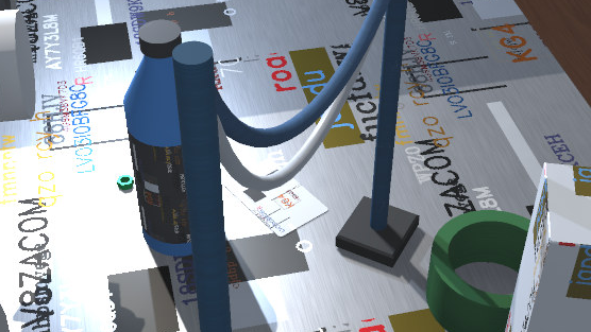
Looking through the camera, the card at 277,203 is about 85.0 cm away.
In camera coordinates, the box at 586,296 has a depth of 55.3 cm.
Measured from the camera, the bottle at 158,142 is 72.2 cm away.
